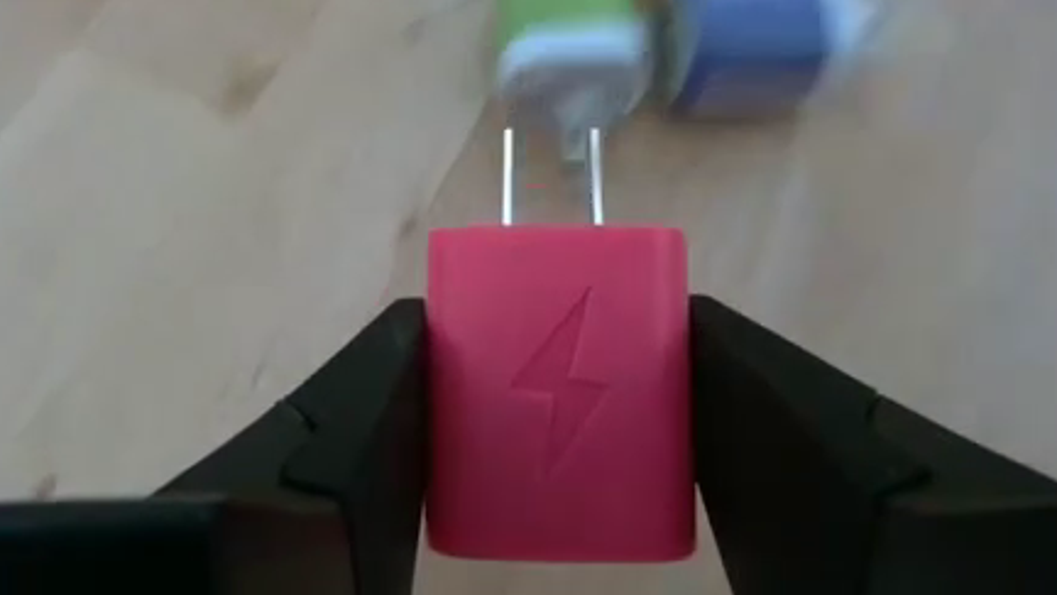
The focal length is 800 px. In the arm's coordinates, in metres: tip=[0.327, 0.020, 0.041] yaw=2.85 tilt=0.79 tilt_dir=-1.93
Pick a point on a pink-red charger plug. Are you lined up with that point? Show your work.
Pink-red charger plug: pixel (559, 385)
Where the gripper would land if it went straight down: (547, 326)
Offset right in the picture ≈ -0.001 m
Offset up in the picture ≈ -0.011 m
Picture right, in the arm's axes = (cos(yaw), sin(yaw)) = (cos(2.85), sin(2.85)) = (-0.958, 0.287)
Picture up, in the arm's axes = (-sin(yaw), cos(yaw)) = (-0.287, -0.958)
Move = offset right × picture right + offset up × picture up = -0.001 × (-0.958, 0.287) + (-0.011) × (-0.287, -0.958) = (0.004, 0.010) m
Goal = tip + move = (0.327, 0.020) + (0.004, 0.010) = (0.331, 0.030) m
Distance to move = √(0.004² + 0.010²) = 0.011 m
Lined up (within 0.02 m)? 0.011 < 0.02, so yes
